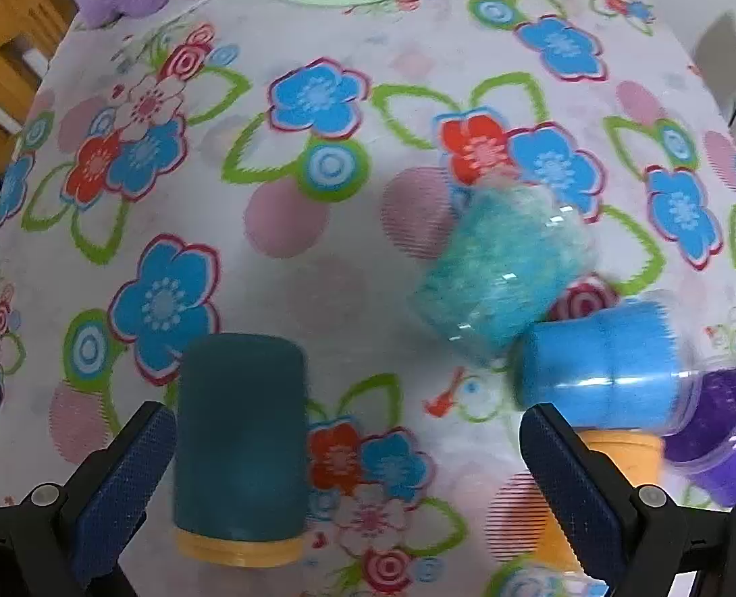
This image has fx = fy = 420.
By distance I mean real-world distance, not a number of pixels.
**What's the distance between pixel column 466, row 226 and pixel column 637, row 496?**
Around 5.7 in

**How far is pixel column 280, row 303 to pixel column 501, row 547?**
Around 7.6 in

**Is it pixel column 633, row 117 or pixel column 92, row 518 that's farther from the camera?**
Pixel column 633, row 117

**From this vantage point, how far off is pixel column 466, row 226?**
Around 7.5 in

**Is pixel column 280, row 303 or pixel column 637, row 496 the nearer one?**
Pixel column 637, row 496

